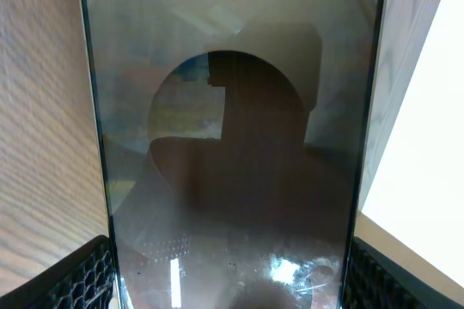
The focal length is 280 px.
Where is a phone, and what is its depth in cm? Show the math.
Position in the image: (231, 80)
Edges: (101, 154), (363, 154)
Span in pixels = 363 − 101 = 262 px
Physical span ≈ 7.5 cm
Distance from the camera = focal length × physical span / span in pixels = 280 × 7.5 / 262 = 8.0 cm
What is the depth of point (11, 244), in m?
0.171
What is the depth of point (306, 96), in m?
0.076
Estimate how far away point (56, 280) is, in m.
0.063
